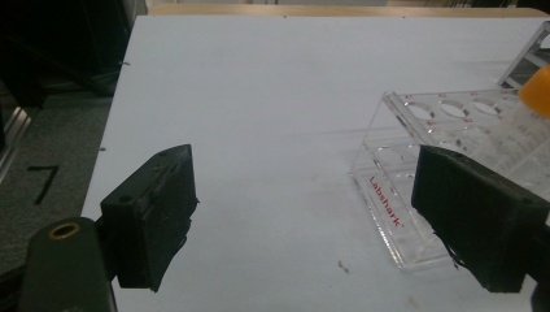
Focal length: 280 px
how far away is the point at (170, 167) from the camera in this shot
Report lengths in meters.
Somewhere near 0.080 m.
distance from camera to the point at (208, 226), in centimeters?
About 17.7 cm from the camera.
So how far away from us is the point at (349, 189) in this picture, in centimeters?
It's roughly 20.7 cm from the lens.
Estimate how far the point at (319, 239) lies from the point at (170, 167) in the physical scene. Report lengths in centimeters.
About 12.3 cm.
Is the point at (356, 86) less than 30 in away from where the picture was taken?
yes
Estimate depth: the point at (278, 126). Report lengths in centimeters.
It's 24.6 cm away.
